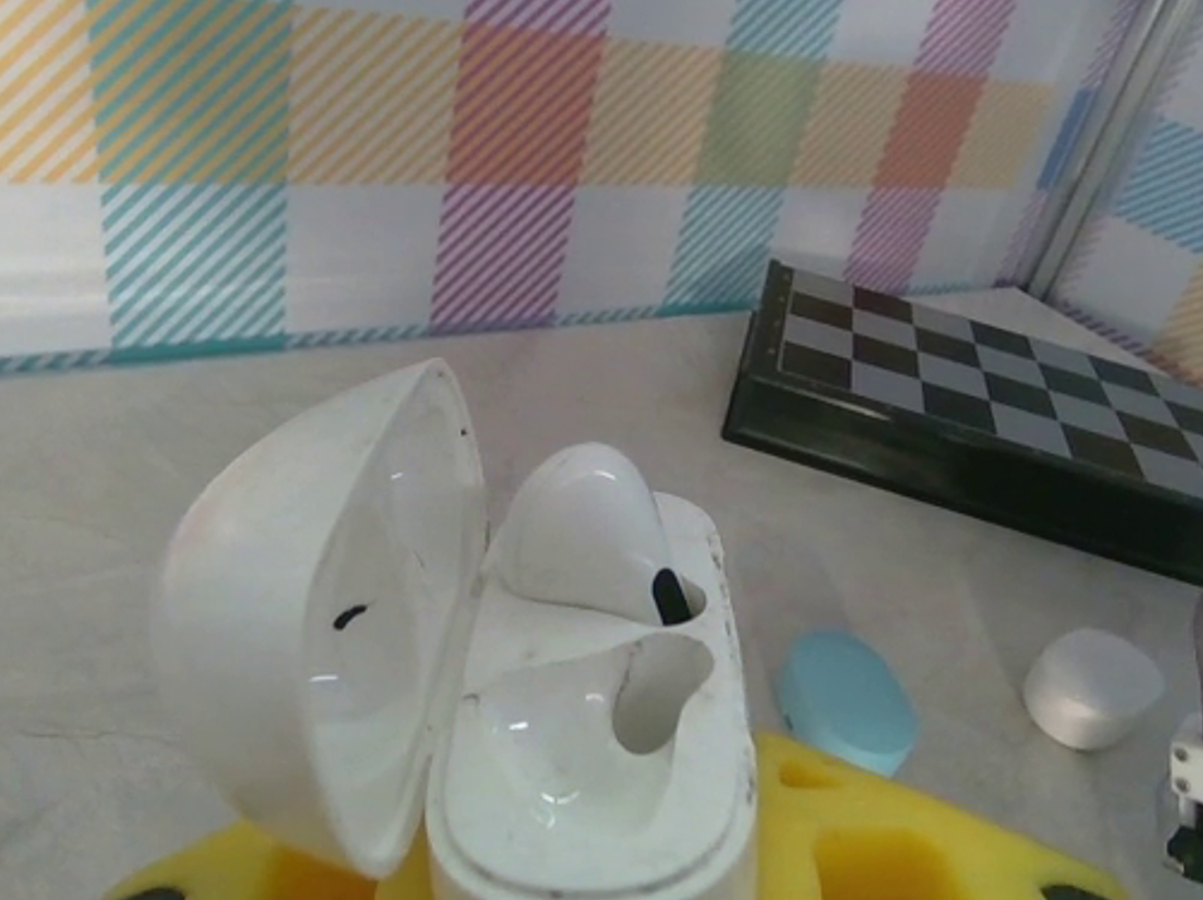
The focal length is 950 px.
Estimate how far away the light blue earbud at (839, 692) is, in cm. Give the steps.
Actual size ≈ 5.2 cm
Edges: (781, 666), (919, 728)
Size in the image = √((919 - 781)² + (728 - 666)²) = 151 px
Distance = focal length × actual size / size in the image = 950 × 5.2 / 151 = 32.7 cm
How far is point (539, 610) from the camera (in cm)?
7.2
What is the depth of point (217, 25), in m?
0.428
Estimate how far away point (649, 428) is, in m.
0.508
